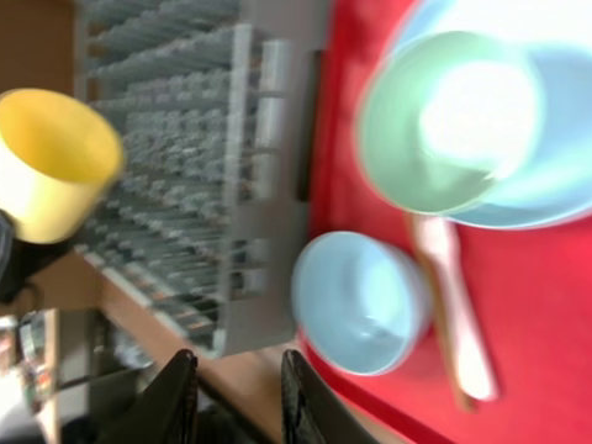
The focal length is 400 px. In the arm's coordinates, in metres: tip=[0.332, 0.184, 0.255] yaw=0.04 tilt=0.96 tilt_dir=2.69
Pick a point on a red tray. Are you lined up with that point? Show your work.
Red tray: pixel (550, 275)
Spot straight below the gripper: (554, 267)
Offset right in the image ≈ -0.002 m
Offset up in the image ≈ -0.006 m
Image right, in the arm's axes = (cos(yaw), sin(yaw)) = (cos(0.04), sin(0.04)) = (0.999, 0.040)
Image up, in the arm's axes = (-sin(yaw), cos(yaw)) = (-0.040, 0.999)
Move = offset right · image right + offset up · image up = -0.002 · (0.999, 0.040) + (-0.006) · (-0.040, 0.999) = (-0.002, -0.006) m
Target = tip + move = (0.332, 0.184) + (-0.002, -0.006) = (0.330, 0.178) m
Length of the move = √((-0.002)² + (-0.006)²) = 0.006 m
Lined up (within 0.02 m)? 0.006 < 0.02, so yes
